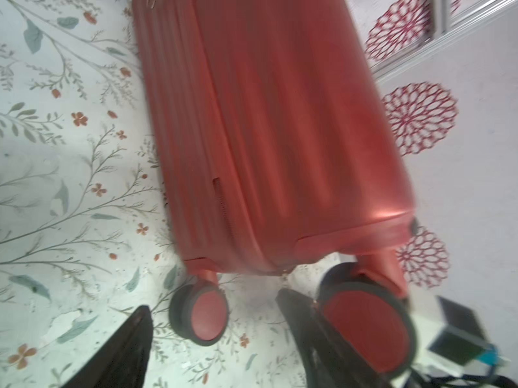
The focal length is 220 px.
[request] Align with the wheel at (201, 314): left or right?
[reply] Left
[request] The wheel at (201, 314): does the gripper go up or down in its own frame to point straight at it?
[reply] Down
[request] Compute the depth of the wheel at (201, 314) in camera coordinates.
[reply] ~8.8 inches
